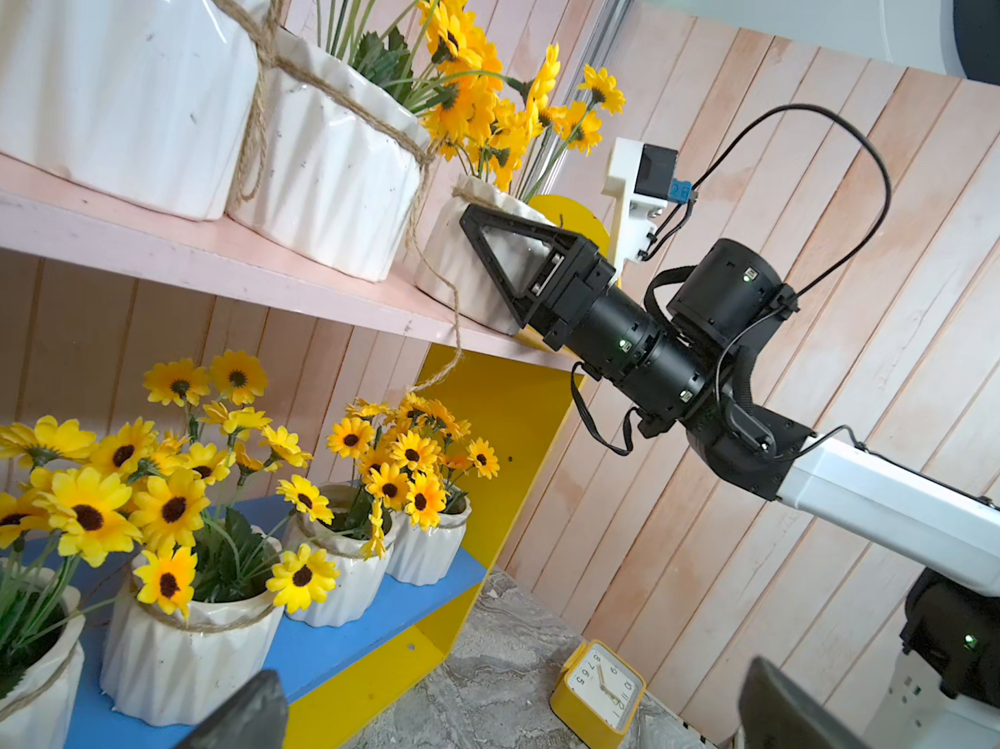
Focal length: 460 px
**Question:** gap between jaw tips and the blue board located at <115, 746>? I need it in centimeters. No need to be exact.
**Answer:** 29 cm

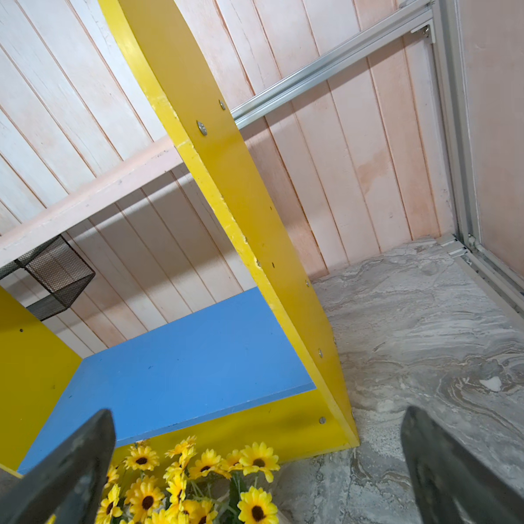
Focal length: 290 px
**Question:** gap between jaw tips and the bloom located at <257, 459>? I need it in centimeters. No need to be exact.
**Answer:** 23 cm

